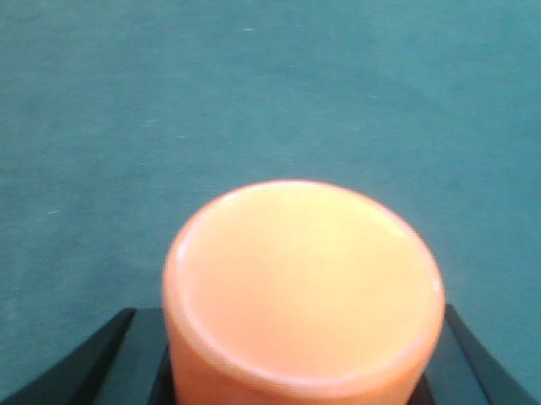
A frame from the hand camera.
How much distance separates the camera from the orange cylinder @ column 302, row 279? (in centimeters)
Roughly 8.2 cm from the viewpoint.
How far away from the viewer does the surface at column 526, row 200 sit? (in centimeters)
About 47.7 cm from the camera.
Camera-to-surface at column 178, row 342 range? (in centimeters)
The depth is 7.7 cm.
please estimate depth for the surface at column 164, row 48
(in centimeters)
I'd estimate 58.4 cm.
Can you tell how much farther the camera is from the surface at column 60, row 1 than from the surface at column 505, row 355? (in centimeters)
23.5 cm more distance.
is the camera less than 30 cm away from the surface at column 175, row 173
nope
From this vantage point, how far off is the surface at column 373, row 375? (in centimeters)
That's 7.0 cm.
